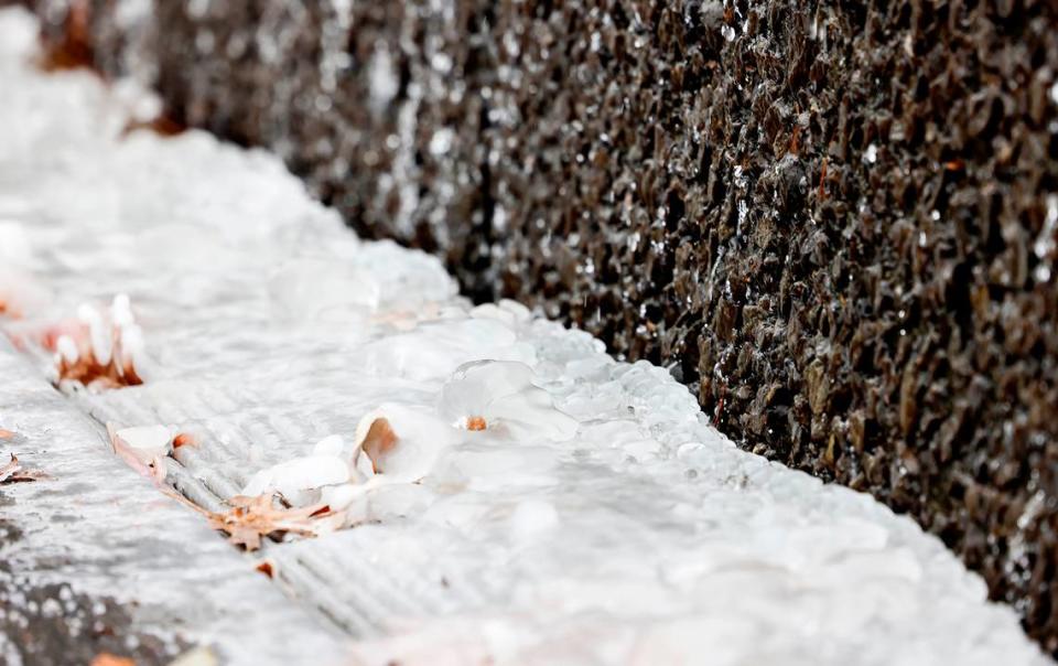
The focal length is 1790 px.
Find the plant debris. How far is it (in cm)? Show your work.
Position in the image: (270, 519)
Endpoints: (208, 521), (343, 519)
Span in pixels = √((343 − 208)² + (521 − 519)²) = 135 px
True span ≈ 7.8 cm
Depth = focal length × true span / span in pixels = 1790 × 7.8 / 135 = 103.4 cm
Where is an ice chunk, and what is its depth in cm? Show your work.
Position in the image: (503, 403)
Endpoints: (445, 384), (576, 426)
Span in pixels = √((576 − 445)² + (426 − 384)²) = 138 px
True span ≈ 8.7 cm
Depth = focal length × true span / span in pixels = 1790 × 8.7 / 138 = 112.8 cm
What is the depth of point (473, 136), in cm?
140.7
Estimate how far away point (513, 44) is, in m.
1.347
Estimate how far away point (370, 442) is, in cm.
108.6
